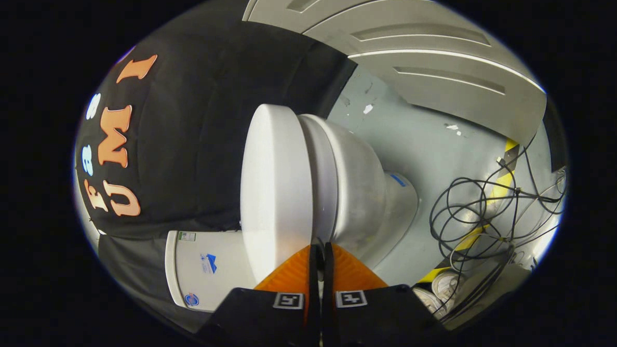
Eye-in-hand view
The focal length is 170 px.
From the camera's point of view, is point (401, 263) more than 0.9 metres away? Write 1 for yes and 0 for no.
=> 0
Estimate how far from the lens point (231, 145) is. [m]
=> 0.855 metres
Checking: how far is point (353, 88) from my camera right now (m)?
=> 0.771 metres
